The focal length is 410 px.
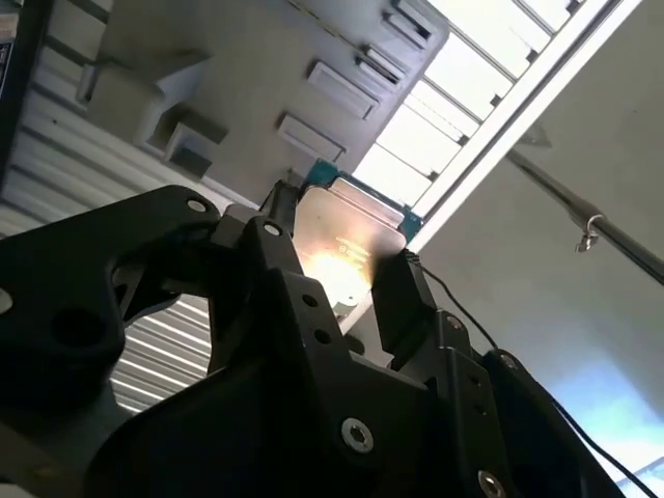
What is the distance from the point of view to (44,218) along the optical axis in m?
0.385

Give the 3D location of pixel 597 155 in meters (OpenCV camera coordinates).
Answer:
(0.796, -0.279, 1.217)

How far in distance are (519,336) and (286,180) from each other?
149.2 cm

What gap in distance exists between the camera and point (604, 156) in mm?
1220

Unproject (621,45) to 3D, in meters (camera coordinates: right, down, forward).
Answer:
(0.763, -0.533, 1.066)

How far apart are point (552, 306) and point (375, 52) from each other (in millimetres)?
1482

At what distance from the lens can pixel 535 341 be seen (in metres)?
1.593

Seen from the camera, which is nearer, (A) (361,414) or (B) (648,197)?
(A) (361,414)

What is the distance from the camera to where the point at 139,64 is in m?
0.314

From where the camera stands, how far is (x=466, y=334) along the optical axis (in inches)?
4.53

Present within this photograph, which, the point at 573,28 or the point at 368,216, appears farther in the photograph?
the point at 573,28

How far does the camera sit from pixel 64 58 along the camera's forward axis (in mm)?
315

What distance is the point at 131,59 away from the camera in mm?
312

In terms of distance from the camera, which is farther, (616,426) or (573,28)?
(616,426)

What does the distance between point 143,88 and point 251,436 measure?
0.611 ft

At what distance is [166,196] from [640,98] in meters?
1.435

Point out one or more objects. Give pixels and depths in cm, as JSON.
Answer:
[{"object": "cpu", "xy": [347, 238], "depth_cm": 14.5}]

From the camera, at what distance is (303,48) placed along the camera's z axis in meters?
0.310
